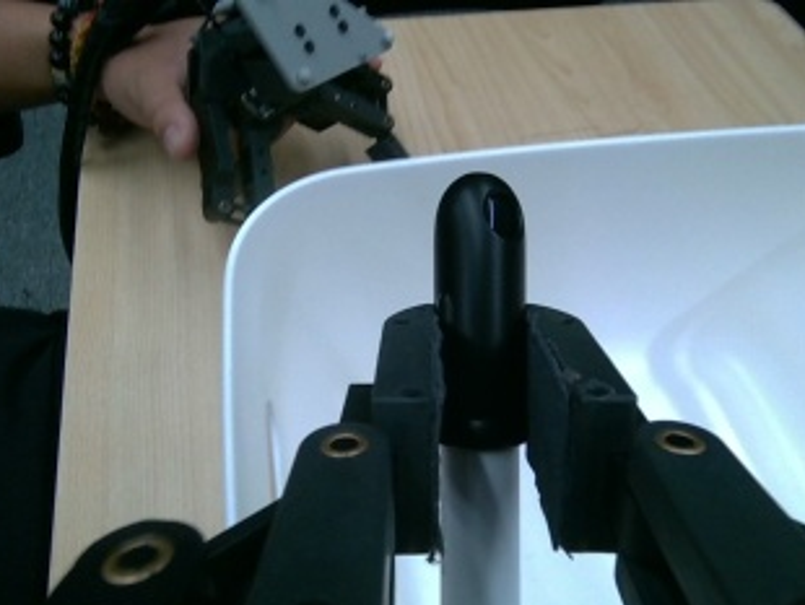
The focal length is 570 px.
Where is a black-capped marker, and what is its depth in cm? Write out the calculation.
Location: (481, 279)
Opposite edges: (480, 175), (480, 447)
Size in the image = 447 - 175 = 272 px
Physical size ≈ 4.8 cm
Distance = focal length × physical size / size in the image = 570 × 4.8 / 272 = 10.1 cm
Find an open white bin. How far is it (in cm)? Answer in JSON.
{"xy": [790, 234], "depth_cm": 24.0}
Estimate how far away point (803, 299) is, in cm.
25.7
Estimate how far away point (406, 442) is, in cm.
7.4
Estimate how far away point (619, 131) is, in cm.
40.9
